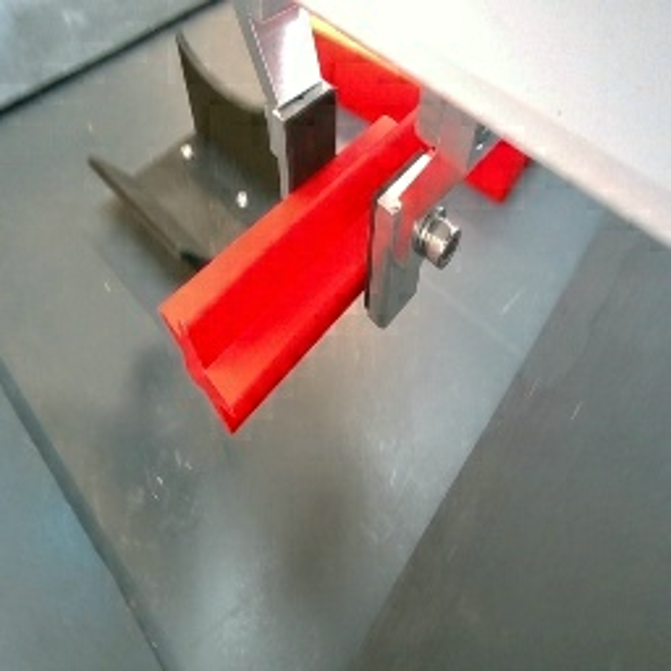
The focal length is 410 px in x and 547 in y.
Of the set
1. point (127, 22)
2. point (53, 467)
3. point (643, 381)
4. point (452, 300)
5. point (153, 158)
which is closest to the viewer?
point (643, 381)

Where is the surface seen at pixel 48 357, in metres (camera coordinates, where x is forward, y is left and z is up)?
(0.283, 0.195, -0.012)

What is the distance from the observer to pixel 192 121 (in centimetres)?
40.8

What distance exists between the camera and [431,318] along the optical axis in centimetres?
29.9

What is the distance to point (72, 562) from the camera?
206 mm

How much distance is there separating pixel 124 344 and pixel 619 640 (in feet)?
0.963

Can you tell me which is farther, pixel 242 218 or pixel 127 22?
pixel 127 22

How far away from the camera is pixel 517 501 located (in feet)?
0.642

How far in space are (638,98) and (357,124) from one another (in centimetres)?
38.1

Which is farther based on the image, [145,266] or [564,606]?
[145,266]

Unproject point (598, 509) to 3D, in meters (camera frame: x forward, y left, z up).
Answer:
(0.167, -0.112, -0.054)

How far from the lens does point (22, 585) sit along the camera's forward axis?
0.626 ft

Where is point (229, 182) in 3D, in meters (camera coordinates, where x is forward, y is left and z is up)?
(0.355, 0.086, 0.100)

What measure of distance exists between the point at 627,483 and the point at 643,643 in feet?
0.175

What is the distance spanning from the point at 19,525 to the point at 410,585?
200mm

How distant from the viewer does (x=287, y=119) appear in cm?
12.5

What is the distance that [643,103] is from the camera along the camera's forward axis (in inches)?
1.96

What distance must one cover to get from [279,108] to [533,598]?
0.165 metres

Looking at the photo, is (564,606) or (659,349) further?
(659,349)

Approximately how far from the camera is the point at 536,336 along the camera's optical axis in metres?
0.292

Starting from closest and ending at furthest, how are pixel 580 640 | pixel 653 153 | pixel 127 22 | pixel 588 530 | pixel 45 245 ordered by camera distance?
pixel 653 153 → pixel 580 640 → pixel 588 530 → pixel 45 245 → pixel 127 22

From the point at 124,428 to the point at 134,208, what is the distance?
0.122 m

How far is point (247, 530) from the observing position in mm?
231
